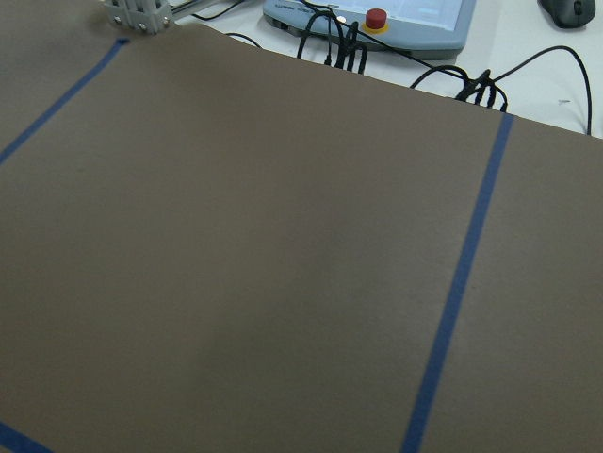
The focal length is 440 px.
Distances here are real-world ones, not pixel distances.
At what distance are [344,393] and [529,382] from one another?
0.385 ft

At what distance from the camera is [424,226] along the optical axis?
333mm

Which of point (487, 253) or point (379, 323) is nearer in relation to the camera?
point (379, 323)

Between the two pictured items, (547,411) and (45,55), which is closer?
(547,411)

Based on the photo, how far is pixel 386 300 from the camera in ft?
0.995

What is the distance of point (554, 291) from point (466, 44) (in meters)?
0.420

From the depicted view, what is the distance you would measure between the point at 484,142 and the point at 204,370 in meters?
0.290

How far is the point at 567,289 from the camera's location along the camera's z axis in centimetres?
30.7

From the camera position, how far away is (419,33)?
0.576 meters

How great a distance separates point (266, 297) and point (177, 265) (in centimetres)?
7.0

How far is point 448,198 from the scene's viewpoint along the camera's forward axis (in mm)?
346

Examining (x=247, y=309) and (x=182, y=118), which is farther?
(x=182, y=118)

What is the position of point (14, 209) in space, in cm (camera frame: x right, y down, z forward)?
(-22.7, -1.3, 34.2)

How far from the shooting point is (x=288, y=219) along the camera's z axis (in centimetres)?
33.7

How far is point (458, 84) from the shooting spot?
558 millimetres

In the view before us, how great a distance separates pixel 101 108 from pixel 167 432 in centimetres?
28.8

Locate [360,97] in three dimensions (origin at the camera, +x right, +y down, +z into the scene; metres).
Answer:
(0.053, -0.118, 0.403)

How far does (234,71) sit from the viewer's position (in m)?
0.422

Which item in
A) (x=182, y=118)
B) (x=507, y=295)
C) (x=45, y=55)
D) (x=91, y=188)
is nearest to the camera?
(x=507, y=295)

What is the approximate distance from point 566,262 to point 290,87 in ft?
0.899

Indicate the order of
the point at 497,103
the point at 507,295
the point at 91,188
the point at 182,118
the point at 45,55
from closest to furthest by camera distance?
the point at 507,295, the point at 91,188, the point at 182,118, the point at 45,55, the point at 497,103

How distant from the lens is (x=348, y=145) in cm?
37.4

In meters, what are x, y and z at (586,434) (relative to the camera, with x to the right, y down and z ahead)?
(0.171, 0.126, 0.260)
